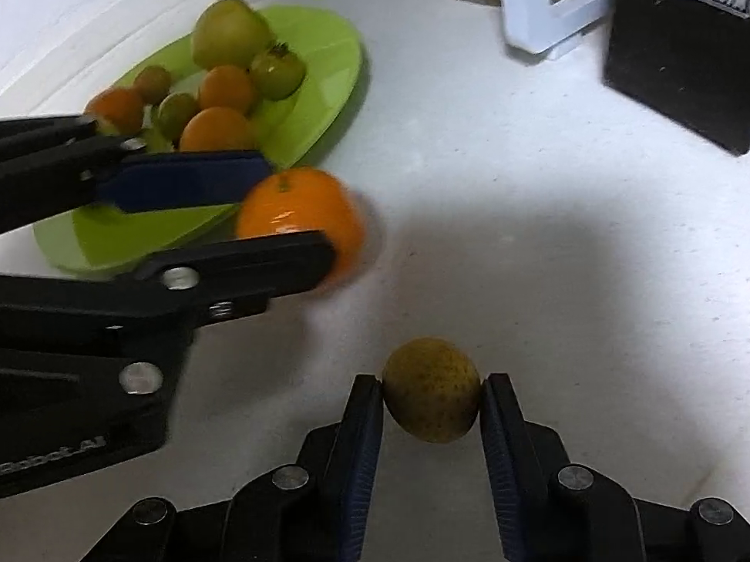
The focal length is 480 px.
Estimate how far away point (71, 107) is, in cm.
32.6
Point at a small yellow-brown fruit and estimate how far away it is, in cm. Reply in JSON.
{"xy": [432, 401], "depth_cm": 11.0}
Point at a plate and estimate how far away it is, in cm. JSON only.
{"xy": [332, 54], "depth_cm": 23.7}
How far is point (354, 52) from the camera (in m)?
0.227
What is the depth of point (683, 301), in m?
0.146
